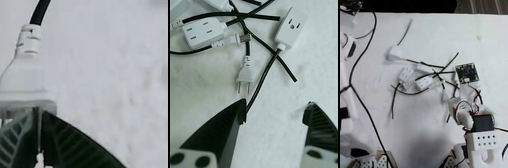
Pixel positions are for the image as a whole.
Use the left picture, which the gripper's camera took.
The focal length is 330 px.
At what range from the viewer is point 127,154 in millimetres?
286

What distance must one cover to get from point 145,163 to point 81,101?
7.2 cm

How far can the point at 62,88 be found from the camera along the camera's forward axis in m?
0.291

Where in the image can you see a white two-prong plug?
[24, 88]

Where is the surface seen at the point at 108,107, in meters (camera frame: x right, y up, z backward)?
(0.021, -0.019, -0.286)

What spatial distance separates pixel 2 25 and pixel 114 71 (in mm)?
108

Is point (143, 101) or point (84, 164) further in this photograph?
point (143, 101)

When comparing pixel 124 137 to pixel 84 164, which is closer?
pixel 84 164

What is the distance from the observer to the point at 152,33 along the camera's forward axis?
275mm

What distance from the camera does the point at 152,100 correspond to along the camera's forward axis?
28.0 cm

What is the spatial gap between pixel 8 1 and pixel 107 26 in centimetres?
9.2

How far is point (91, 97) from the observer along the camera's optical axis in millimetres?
288

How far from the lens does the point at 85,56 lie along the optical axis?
0.938 feet

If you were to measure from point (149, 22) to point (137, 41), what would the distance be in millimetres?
18

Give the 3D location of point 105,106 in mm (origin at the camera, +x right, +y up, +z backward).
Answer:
(18, -19, -286)

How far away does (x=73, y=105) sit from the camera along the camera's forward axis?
291mm

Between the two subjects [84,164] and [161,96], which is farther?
[161,96]

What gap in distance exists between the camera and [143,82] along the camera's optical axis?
0.918 ft
